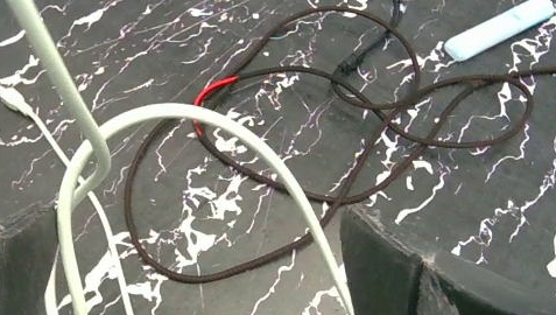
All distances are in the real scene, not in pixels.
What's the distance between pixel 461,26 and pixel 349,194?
8.6 inches
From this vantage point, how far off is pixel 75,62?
16.9 inches
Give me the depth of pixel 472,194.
15.5 inches
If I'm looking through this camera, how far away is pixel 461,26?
19.3 inches
